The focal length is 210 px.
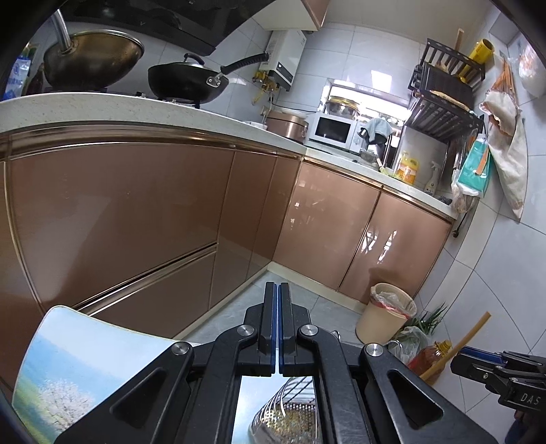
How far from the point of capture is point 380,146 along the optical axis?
4.112 ft

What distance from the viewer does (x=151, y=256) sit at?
424 mm

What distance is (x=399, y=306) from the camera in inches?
34.10

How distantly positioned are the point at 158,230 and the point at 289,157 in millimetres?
676

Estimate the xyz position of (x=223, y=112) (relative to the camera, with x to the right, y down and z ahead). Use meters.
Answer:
(-0.330, -0.743, 1.122)

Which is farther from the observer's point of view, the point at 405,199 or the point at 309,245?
the point at 309,245

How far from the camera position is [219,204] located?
0.601 m

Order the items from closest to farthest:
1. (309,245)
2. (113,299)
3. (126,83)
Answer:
(113,299)
(126,83)
(309,245)

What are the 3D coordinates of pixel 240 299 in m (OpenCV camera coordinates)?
(-0.189, 0.342, 1.030)

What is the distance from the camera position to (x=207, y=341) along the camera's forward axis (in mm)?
741

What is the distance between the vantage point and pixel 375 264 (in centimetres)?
103.7

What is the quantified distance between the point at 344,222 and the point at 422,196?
0.442 m

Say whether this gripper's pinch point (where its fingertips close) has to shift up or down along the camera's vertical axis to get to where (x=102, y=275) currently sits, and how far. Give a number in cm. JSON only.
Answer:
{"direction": "down", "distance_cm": 5.0}

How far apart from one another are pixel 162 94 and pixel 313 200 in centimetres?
87.2

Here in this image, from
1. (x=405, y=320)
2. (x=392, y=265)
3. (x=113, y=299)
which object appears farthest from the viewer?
(x=392, y=265)

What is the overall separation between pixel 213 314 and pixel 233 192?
55.5cm

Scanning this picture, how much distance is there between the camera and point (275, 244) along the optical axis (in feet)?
4.102

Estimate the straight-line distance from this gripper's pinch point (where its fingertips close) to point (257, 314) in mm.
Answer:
40

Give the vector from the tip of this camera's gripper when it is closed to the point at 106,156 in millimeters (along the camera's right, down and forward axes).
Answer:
(-276, -158, 108)

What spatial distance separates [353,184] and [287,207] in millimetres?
386

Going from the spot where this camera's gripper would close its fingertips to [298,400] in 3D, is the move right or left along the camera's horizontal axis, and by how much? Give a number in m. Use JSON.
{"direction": "right", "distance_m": 0.030}

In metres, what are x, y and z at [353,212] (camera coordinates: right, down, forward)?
(0.391, -0.103, 1.024)

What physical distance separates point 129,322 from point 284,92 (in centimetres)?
180.3

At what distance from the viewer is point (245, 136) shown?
1.810 feet

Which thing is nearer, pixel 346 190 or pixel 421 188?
pixel 346 190

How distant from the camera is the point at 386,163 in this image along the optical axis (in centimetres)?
135.8

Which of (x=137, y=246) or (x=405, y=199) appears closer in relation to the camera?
(x=137, y=246)
